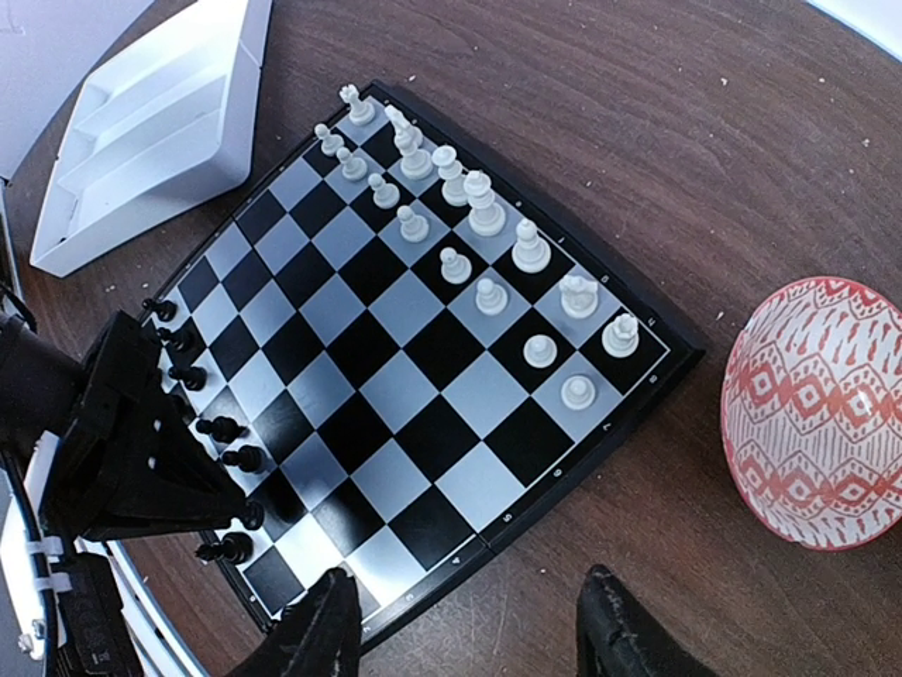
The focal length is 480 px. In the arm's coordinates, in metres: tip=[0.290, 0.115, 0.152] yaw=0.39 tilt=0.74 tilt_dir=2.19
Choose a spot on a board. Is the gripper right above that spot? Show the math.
Board: pixel (399, 412)
Going straight down, the gripper lands at: (521, 530)
Offset right in the image ≈ -0.060 m
Offset up in the image ≈ 0.059 m
Image right, in the arm's axes = (cos(yaw), sin(yaw)) = (cos(0.39), sin(0.39)) = (0.925, 0.380)
Image up, in the arm's axes = (-sin(yaw), cos(yaw)) = (-0.380, 0.925)
Move = offset right · image right + offset up · image up = -0.060 · (0.925, 0.380) + 0.059 · (-0.380, 0.925) = (-0.078, 0.032) m
New position = tip + move = (0.290, 0.115) + (-0.078, 0.032) = (0.212, 0.147) m
Length of the move = √((-0.078)² + 0.032²) = 0.084 m
Lined up (within 0.02 m)? 0.084 ≥ 0.02, so no
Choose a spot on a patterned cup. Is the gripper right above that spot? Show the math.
Patterned cup: pixel (812, 381)
Going straight down, the gripper lands at: (521, 530)
Offset right in the image ≈ 0.155 m
Offset up in the image ≈ 0.059 m
Image right, in the arm's axes = (cos(yaw), sin(yaw)) = (cos(0.39), sin(0.39)) = (0.925, 0.380)
Image up, in the arm's axes = (-sin(yaw), cos(yaw)) = (-0.380, 0.925)
Move = offset right · image right + offset up · image up = 0.155 · (0.925, 0.380) + 0.059 · (-0.380, 0.925) = (0.121, 0.113) m
New position = tip + move = (0.290, 0.115) + (0.121, 0.113) = (0.411, 0.228) m
Length of the move = √(0.121² + 0.113²) = 0.166 m
Lined up (within 0.02 m)? 0.166 ≥ 0.02, so no
